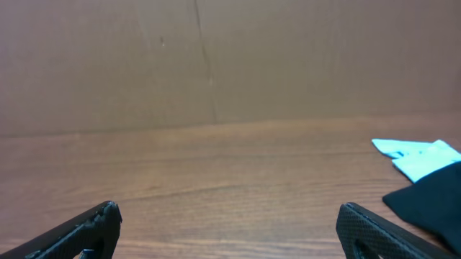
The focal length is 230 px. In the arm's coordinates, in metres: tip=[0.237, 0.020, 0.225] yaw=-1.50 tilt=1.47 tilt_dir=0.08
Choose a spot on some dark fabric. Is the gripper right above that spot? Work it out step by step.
Dark fabric: pixel (425, 203)
Going straight down, the gripper lands: below the image
Error right in the image ≈ 0.275 m
Error up in the image ≈ 0.185 m
Image right, in the arm's axes = (cos(yaw), sin(yaw)) = (cos(-1.50), sin(-1.50)) = (0.071, -0.997)
Image up, in the arm's axes = (-sin(yaw), cos(yaw)) = (0.997, 0.071)
Move = error right × image right + error up × image up = 0.275 × (0.071, -0.997) + 0.185 × (0.997, 0.071) = (0.204, -0.261) m
Goal = tip + move = (0.237, 0.020) + (0.204, -0.261) = (0.441, -0.241) m
Distance to move = √(0.204² + (-0.261)²) = 0.331 m
Lined up (within 0.02 m)? 0.331 ≥ 0.02, so no
